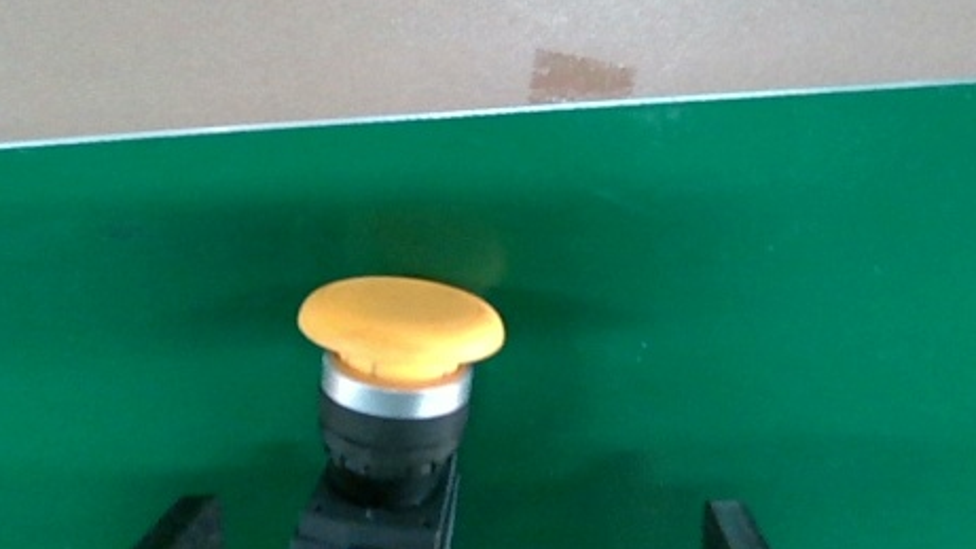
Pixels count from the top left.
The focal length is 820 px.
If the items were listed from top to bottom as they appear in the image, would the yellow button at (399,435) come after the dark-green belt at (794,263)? Yes.
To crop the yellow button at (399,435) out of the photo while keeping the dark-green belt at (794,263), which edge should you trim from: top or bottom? Bottom.
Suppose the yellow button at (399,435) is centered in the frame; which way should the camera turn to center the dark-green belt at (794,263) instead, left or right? Right.
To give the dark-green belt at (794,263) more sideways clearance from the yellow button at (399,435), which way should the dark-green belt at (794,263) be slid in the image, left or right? Right.
